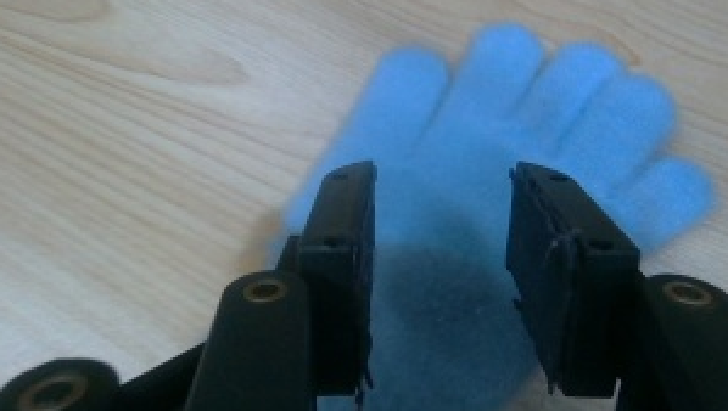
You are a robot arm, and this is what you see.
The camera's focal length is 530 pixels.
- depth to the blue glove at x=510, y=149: 12.8 cm
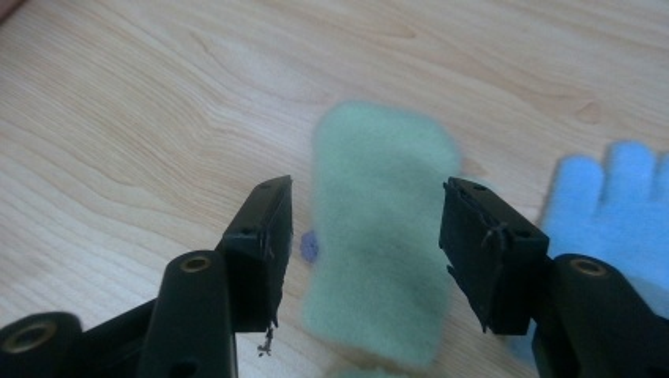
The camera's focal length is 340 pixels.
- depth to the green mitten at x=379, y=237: 16.2 cm
